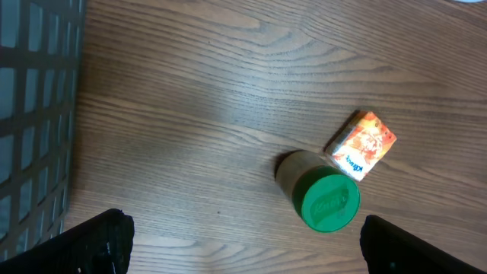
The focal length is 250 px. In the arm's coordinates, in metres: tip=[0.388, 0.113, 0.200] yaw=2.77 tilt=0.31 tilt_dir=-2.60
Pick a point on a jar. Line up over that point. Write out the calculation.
Jar: pixel (322, 192)
Where the gripper would land: (210, 129)
Error right in the picture ≈ 0.105 m
Error up in the picture ≈ -0.051 m
Picture right, in the arm's axes = (cos(yaw), sin(yaw)) = (cos(2.77), sin(2.77)) = (-0.932, 0.363)
Picture up, in the arm's axes = (-sin(yaw), cos(yaw)) = (-0.363, -0.932)
Move = error right × picture right + error up × picture up = 0.105 × (-0.932, 0.363) + (-0.051) × (-0.363, -0.932) = (-0.079, 0.086) m
Target = tip + move = (0.388, 0.113) + (-0.079, 0.086) = (0.309, 0.199) m
Length of the move = √((-0.079)² + 0.086²) = 0.117 m
Lined up before moving (within 0.02 m)? 0.117 ≥ 0.02, so no
